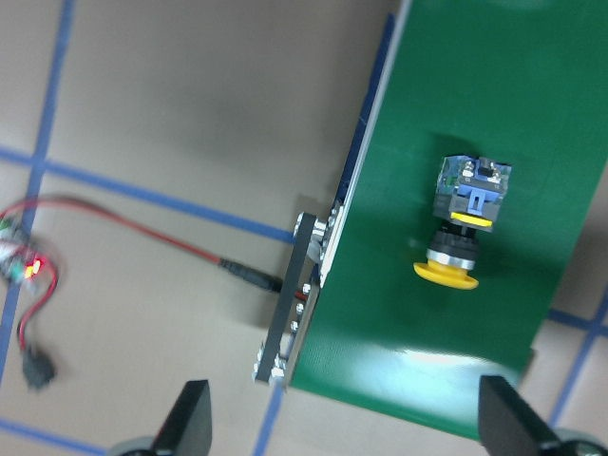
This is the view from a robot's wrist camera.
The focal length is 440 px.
<question>Which one is closer up, the spot at pixel 411,161 or the spot at pixel 98,344?</question>
<answer>the spot at pixel 411,161</answer>
<question>Can you tell me which is farther away, the spot at pixel 95,226 or the spot at pixel 289,307?</question>
<answer>the spot at pixel 95,226</answer>
<question>How far is the spot at pixel 486,212 from where the picture was taken? Give it in centimetres.</question>
<answer>26.4 cm</answer>
